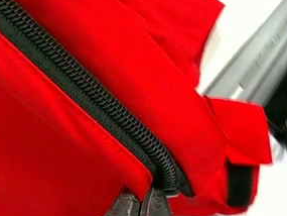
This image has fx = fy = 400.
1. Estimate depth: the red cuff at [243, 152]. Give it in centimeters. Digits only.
32.4
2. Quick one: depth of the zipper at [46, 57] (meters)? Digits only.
0.131
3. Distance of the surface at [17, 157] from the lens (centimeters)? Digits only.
16.7
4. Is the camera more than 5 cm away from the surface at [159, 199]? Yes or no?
yes
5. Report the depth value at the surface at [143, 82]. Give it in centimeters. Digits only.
13.9
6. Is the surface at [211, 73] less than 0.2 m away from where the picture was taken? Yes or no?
no
